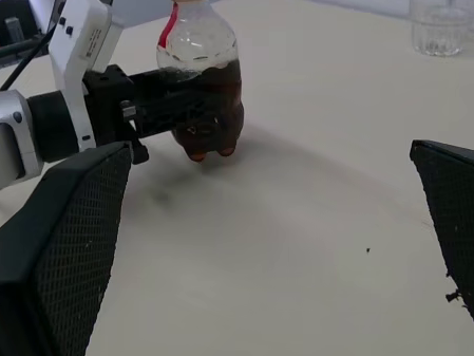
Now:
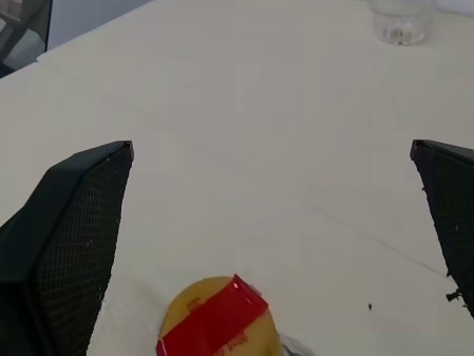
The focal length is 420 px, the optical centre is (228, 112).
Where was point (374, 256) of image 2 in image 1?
[384, 209]
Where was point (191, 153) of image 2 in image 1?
hidden
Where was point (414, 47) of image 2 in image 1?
[449, 58]
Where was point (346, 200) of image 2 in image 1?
[364, 165]
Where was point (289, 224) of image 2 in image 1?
[307, 178]
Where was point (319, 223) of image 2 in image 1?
[335, 179]
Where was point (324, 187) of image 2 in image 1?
[344, 154]
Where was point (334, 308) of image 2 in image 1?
[339, 244]
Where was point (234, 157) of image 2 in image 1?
[263, 124]
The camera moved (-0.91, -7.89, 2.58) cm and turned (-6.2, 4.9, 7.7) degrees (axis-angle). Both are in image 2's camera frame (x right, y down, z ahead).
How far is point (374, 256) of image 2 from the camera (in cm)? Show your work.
Match in image 1: (384, 209)
Lens distortion: small
Without the rotation = (384, 209) rotated by (6.2, -4.9, -7.7) degrees = (350, 142)
Parallax in y = 142 − 256 = -114 px
Pixels from centre = 142 − 112 = 30 px
Depth = (focal length × move down − pixels from centre × move ahead) ÷ parallax = (420 × (-7.89) − 30 × 2.58) ÷ (-114) = (-3313.8 − 77.4) ÷ (-114) = -3391.2 ÷ (-114) = 29.7 cm
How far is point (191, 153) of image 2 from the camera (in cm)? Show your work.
Match in image 1: hidden, so can't triangulate
Depth by eye ≈ 41.3 cm
